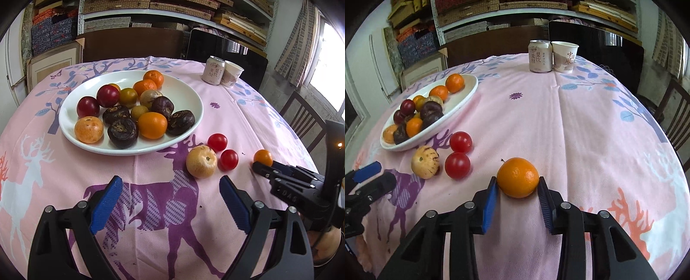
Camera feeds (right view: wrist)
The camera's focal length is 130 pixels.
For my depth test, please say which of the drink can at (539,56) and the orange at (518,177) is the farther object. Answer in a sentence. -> The drink can sits farther back.
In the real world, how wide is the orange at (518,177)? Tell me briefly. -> Probably around 0.037m.
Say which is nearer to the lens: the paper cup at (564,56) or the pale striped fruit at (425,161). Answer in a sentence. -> The pale striped fruit is nearer.
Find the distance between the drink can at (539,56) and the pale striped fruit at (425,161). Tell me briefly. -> 0.330m or so.
